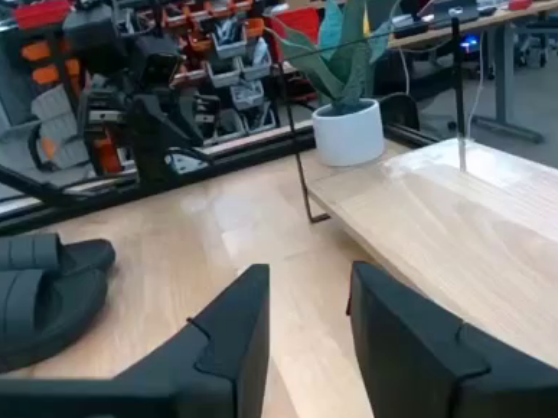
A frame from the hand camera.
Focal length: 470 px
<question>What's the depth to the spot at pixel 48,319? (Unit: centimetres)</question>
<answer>Estimated at 39.9 cm.</answer>
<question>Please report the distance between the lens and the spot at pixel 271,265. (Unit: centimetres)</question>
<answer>It's about 45.6 cm away.</answer>
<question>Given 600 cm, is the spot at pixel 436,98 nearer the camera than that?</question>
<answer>Yes</answer>
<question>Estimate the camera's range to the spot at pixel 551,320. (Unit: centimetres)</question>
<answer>About 25.6 cm.</answer>
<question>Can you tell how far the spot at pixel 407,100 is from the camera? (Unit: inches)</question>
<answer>Its depth is about 30.5 in.</answer>
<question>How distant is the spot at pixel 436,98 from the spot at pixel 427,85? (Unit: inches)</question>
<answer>Around 8.4 in.</answer>
